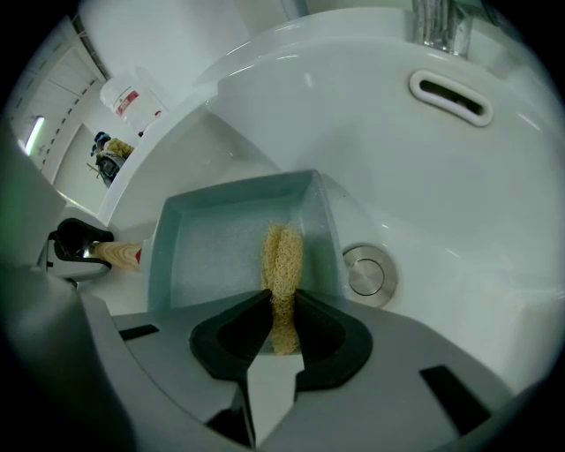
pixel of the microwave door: not visible
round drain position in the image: (x=369, y=271)
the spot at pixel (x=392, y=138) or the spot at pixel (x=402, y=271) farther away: the spot at pixel (x=402, y=271)
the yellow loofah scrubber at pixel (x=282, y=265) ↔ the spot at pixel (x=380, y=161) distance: 4.4 inches
